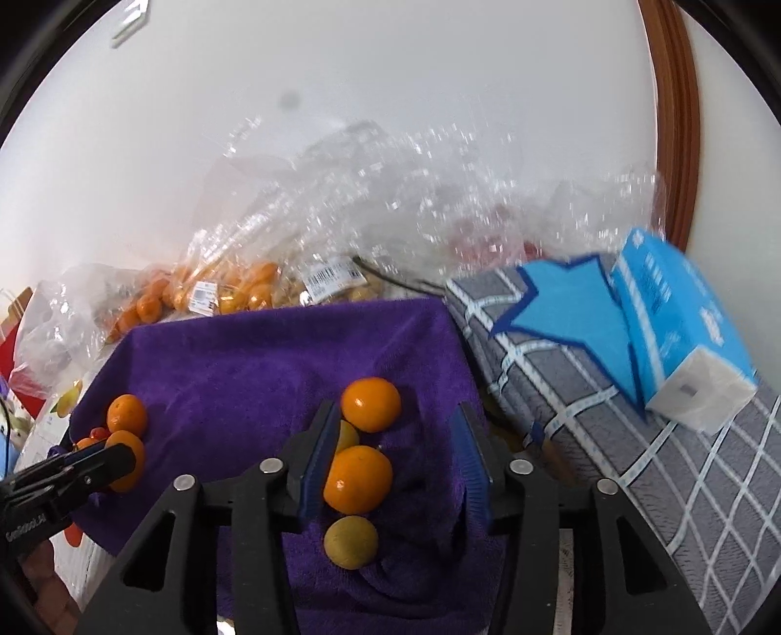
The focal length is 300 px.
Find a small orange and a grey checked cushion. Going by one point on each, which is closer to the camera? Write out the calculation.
Small orange: pixel (371, 404), depth: about 15.8 cm
Grey checked cushion: pixel (635, 440), depth: about 10.5 cm
Depths: 10.5 < 15.8
Closer: grey checked cushion
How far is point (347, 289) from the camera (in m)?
0.26
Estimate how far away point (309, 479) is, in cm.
7.1
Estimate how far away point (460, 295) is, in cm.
19.2
